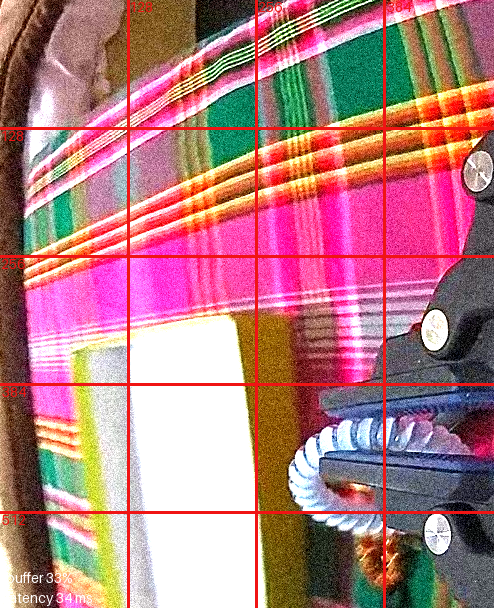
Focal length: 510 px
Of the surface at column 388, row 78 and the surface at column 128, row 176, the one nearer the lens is the surface at column 388, row 78.
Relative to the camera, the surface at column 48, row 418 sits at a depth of 409 mm.
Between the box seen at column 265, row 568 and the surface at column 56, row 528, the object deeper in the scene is the surface at column 56, row 528.
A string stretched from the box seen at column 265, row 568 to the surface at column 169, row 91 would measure 255 mm.
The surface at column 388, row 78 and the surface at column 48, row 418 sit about 366 mm from each other.
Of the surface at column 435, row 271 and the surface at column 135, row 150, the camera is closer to the surface at column 435, row 271.
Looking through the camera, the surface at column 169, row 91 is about 280 mm away.
